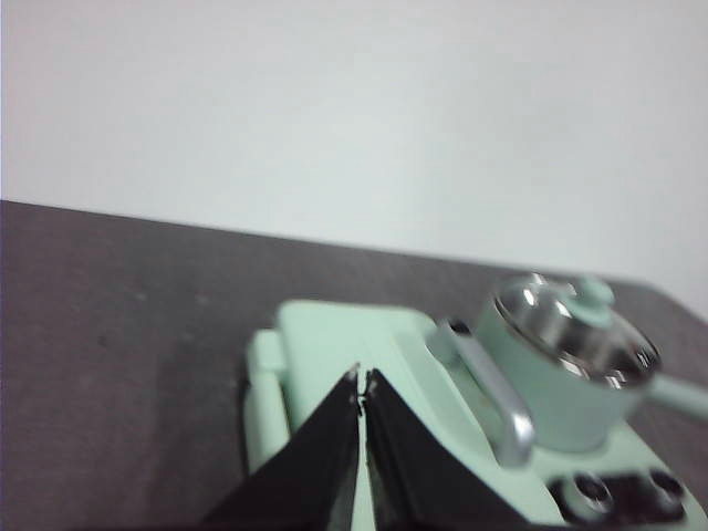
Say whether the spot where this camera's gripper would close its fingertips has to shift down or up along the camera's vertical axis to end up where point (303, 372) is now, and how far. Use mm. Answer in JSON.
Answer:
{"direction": "down", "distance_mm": 52}

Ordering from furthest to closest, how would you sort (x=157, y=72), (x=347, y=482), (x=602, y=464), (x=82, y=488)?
1. (x=157, y=72)
2. (x=602, y=464)
3. (x=82, y=488)
4. (x=347, y=482)

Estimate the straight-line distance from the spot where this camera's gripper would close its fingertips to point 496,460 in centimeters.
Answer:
27.6

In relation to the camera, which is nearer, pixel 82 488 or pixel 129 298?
pixel 82 488

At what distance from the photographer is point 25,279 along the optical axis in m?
0.522

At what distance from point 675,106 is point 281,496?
1.024 m

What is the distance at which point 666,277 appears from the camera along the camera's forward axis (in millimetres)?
1108

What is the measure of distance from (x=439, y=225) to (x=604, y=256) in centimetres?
39.0

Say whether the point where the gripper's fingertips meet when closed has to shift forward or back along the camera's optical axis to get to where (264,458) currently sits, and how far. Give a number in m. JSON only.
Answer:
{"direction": "forward", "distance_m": 0.210}

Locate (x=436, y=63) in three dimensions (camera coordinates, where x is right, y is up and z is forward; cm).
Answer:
(10.6, 29.0, 72.1)

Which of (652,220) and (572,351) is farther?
(652,220)

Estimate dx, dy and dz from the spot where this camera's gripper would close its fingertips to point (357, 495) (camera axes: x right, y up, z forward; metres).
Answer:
(-0.004, -0.109, 0.182)

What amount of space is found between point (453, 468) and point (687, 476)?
24.24 inches

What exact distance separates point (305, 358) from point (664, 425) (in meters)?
0.490

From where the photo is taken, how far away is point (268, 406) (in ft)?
1.209

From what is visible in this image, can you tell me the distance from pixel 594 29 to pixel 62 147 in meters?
0.767

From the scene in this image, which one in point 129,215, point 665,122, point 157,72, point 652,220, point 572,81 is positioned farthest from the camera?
point 652,220

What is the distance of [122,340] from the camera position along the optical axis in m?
0.485

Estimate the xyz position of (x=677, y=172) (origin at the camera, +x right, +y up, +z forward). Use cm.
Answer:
(59.7, 17.9, 95.6)

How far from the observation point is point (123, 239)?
643mm

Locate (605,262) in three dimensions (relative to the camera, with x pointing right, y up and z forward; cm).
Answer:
(49.5, 0.7, 102.8)

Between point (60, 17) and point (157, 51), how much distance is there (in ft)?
0.346

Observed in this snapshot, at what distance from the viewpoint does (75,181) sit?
0.660 metres

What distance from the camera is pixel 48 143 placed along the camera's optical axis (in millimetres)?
627

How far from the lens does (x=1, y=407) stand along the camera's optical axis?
384 mm

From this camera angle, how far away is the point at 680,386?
1.555 ft

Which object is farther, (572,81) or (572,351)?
(572,81)
